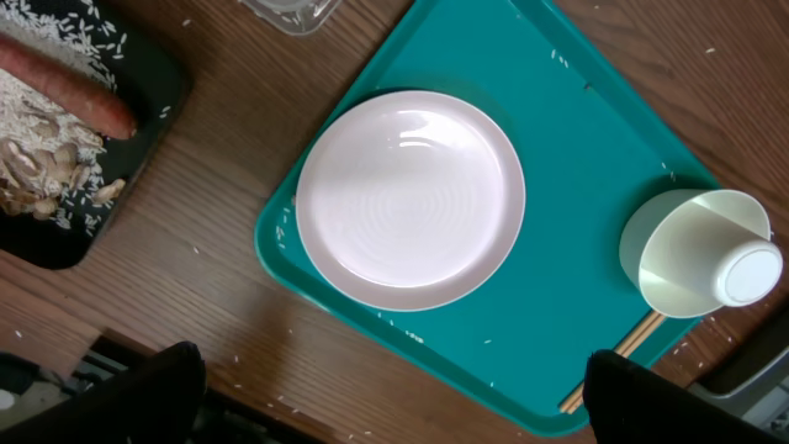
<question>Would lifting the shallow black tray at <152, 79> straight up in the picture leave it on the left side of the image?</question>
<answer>Yes</answer>
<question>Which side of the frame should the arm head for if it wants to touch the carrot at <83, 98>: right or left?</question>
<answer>Left</answer>
